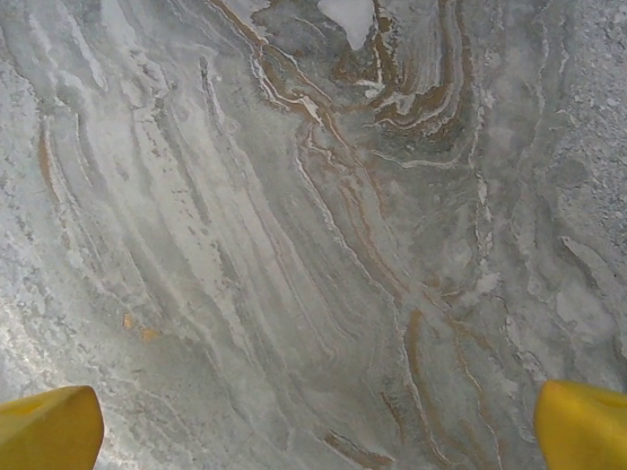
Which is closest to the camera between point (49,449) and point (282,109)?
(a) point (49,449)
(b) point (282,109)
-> a
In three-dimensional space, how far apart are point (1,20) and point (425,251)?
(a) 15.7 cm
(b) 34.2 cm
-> a
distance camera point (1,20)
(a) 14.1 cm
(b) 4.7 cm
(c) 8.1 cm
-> a
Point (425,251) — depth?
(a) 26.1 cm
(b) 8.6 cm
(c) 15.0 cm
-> c
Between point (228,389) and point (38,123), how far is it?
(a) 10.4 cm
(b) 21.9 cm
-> a
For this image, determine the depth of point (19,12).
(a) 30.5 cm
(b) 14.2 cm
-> b
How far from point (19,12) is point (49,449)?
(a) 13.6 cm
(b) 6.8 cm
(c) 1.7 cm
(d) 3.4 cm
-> a
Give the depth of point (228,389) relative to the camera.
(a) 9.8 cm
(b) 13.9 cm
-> b
